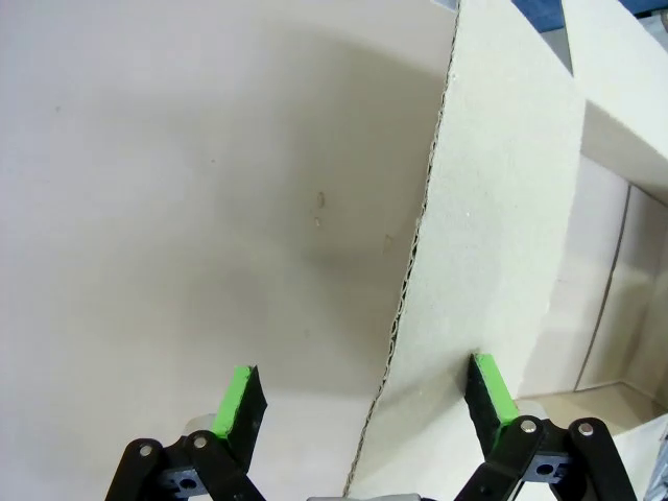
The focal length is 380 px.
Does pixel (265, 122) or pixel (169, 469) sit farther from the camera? pixel (265, 122)
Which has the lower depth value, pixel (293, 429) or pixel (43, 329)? pixel (43, 329)
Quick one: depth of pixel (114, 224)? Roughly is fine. around 21 centimeters
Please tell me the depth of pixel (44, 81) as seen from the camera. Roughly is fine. around 17 centimeters
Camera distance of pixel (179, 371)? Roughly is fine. around 24 centimeters
